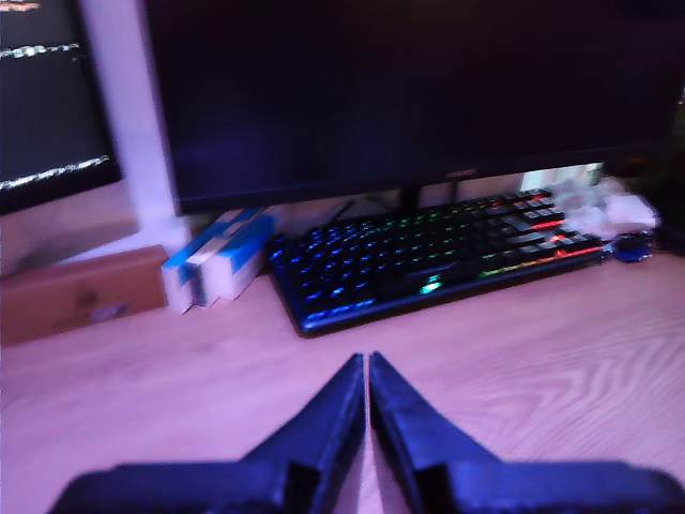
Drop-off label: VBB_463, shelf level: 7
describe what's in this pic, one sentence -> A dark gripper points at a desk with a backlit keyboard under a black monitor, blue and white boxes and a brown box to the left, and part of another screen at the far left.
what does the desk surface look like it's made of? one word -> Wood
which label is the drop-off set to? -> VBB_463
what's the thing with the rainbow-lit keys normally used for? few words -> Typing on a computer
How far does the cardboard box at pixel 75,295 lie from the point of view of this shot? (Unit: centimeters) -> The cardboard box at pixel 75,295 sits 43.4 centimetres from the camera.
